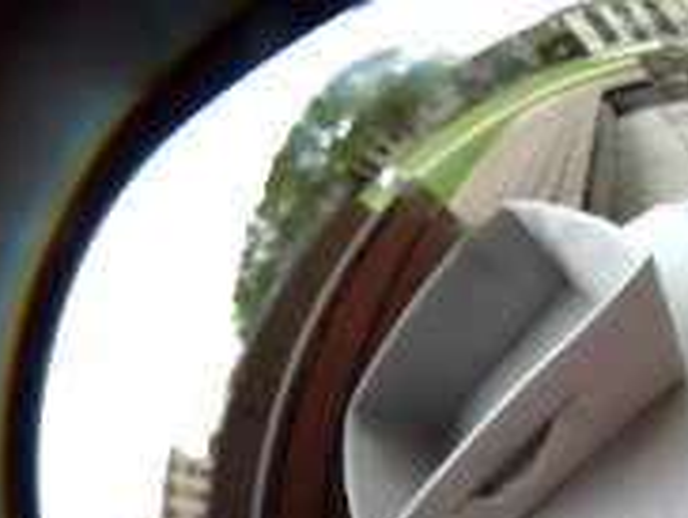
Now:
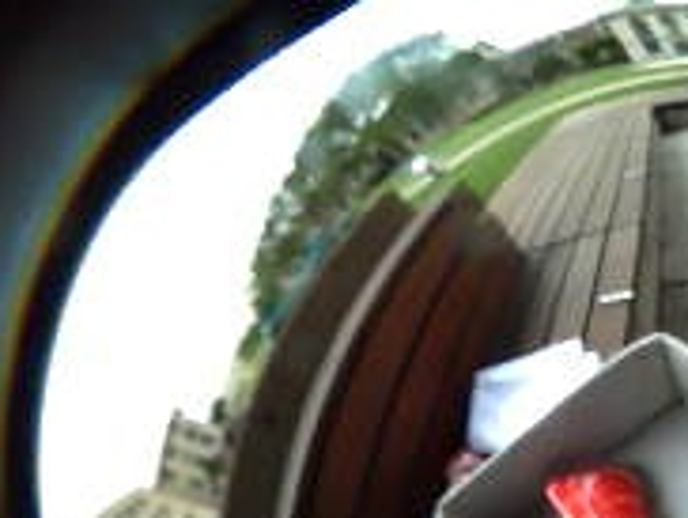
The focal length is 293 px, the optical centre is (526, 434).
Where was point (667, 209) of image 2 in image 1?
[619, 182]
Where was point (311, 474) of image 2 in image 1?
[280, 450]
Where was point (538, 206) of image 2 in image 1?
[493, 193]
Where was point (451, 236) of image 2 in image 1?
[404, 226]
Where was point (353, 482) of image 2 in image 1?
[320, 456]
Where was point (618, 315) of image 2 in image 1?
hidden
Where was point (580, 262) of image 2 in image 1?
hidden
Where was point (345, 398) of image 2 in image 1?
[310, 379]
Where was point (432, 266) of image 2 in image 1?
[387, 255]
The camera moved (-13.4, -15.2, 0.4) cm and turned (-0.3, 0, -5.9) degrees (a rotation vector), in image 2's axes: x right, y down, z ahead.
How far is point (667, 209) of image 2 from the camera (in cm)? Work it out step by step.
Match in image 1: (619, 182)
Lens distortion: too large to triangulate
Depth by eye: about 157.4 cm
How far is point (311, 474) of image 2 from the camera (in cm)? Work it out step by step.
Match in image 1: (280, 450)
Lens distortion: too large to triangulate
Depth by eye: about 74.2 cm
